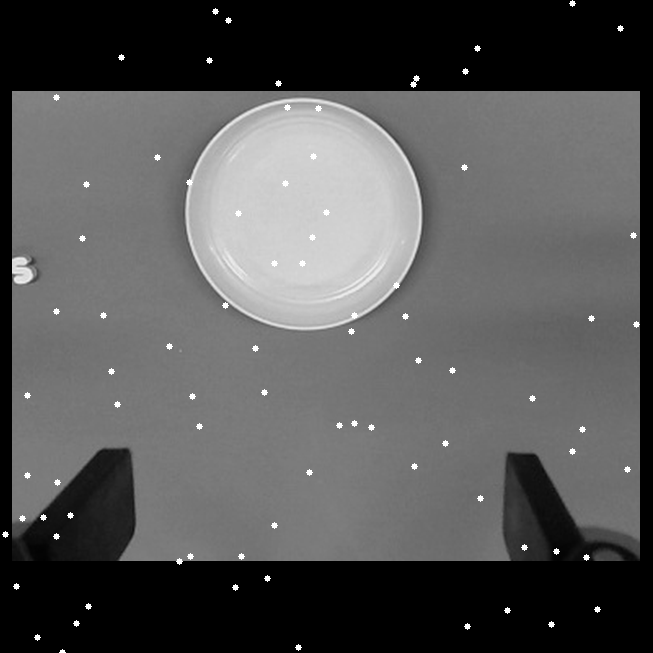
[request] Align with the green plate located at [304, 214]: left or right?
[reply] left
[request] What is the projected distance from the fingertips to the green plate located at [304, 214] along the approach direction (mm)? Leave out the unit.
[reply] 393
